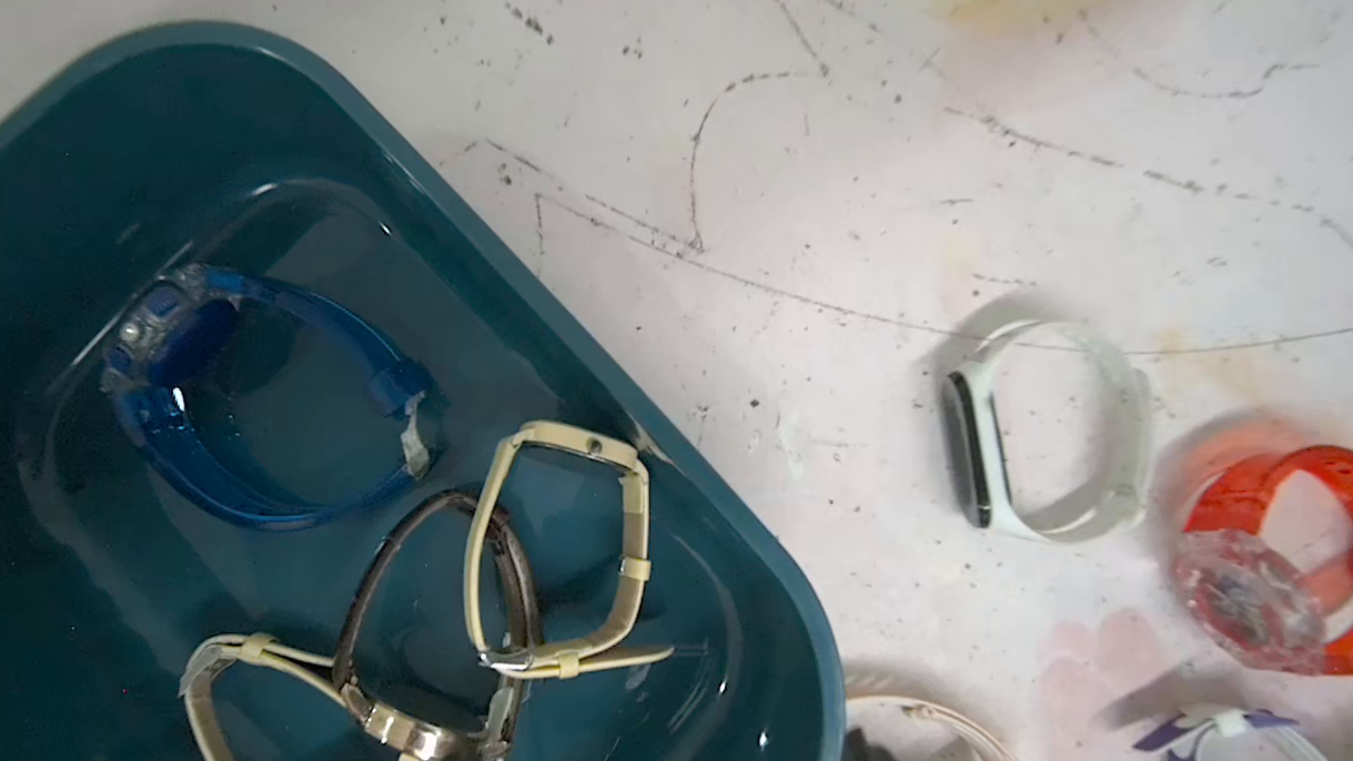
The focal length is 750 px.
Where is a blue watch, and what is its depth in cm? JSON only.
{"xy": [173, 332], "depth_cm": 20.5}
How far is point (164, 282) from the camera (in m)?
0.202
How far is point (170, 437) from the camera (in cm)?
21.7
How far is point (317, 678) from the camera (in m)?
0.214
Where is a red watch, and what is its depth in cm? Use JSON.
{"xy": [1247, 591], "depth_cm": 21.9}
